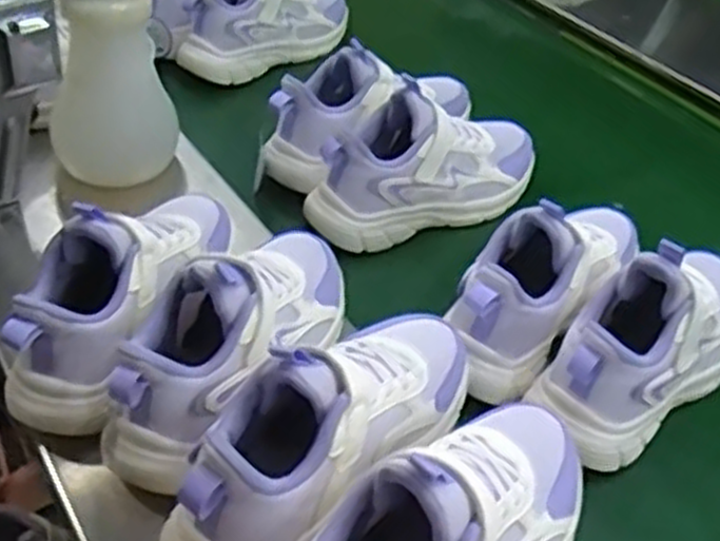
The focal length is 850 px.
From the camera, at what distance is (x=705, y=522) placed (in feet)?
1.894

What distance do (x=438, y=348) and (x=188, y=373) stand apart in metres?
0.170

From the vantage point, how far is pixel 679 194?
2.756 ft

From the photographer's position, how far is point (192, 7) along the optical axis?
0.886 m

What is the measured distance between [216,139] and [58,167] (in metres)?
0.223

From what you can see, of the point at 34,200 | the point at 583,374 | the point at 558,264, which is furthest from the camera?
the point at 34,200

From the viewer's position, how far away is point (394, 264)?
763mm

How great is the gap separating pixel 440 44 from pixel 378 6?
0.125 m

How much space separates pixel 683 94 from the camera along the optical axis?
3.292 feet

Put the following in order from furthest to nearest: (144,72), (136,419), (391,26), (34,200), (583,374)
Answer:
1. (391,26)
2. (34,200)
3. (144,72)
4. (583,374)
5. (136,419)

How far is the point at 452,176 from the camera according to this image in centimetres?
74.8

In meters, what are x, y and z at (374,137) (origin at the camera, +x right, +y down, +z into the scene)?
(0.013, -0.118, 0.743)

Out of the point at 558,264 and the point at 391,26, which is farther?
the point at 391,26

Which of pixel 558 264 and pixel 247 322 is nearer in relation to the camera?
pixel 247 322

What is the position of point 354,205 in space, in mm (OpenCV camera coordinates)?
(-5, -57, 727)

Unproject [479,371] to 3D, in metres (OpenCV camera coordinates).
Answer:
(0.082, 0.070, 0.593)

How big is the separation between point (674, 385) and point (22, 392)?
17.01 inches

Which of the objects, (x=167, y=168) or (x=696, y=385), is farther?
(x=167, y=168)

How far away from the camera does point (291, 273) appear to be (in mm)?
580

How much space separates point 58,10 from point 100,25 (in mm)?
39

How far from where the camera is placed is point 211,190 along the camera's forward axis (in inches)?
30.06

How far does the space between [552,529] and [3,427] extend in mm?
907

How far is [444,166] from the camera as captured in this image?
736 mm
